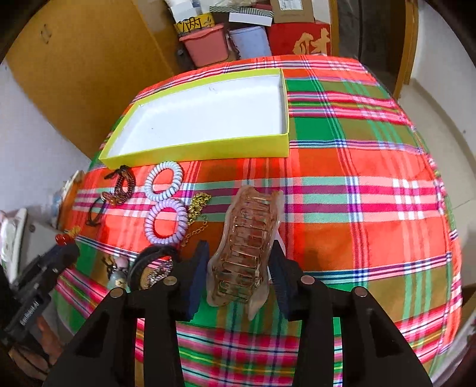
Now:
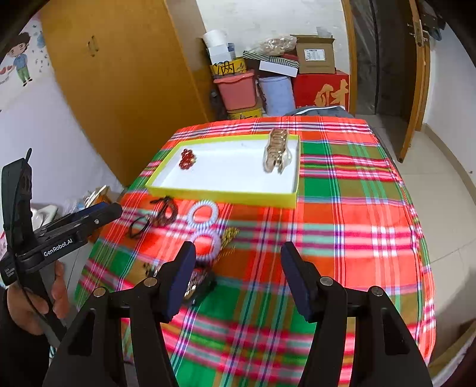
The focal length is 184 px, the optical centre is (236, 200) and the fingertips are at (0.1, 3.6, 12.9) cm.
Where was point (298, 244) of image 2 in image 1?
[297, 207]
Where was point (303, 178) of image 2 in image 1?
[293, 118]
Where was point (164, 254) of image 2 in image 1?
[124, 240]
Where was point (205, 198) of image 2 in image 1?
[165, 159]
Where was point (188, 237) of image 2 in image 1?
[147, 214]
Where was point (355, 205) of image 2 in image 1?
[366, 150]
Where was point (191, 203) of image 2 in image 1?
[149, 169]
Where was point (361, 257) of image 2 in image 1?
[383, 220]
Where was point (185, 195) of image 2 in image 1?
[143, 159]
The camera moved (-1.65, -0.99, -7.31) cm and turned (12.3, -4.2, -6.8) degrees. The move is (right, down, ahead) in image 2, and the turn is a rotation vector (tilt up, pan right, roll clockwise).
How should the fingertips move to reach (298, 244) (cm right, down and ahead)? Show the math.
Match in image 1: (297, 207)
Lens distortion: too large to triangulate
Estimated depth: about 21.3 cm
Right of the camera: about 7.5 cm
Down from the camera: about 5.5 cm
Offset = (right, down, depth) - fingertips = (7.5, 5.5, 21.3) - (0.1, 3.6, 12.9) = (7.4, 1.9, 8.4) cm
Between the fingers? no
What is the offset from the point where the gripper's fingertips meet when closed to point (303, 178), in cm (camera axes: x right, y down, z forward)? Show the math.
Match in image 1: (293, 118)
Lens distortion: too large to triangulate
Estimated depth: about 28.2 cm
Right of the camera: about 10.7 cm
Down from the camera: about -3.5 cm
Offset = (right, down, depth) - fingertips = (10.7, -3.5, 28.2) - (0.1, 3.6, 12.9) = (10.6, -7.1, 15.3) cm
Between the fingers? no
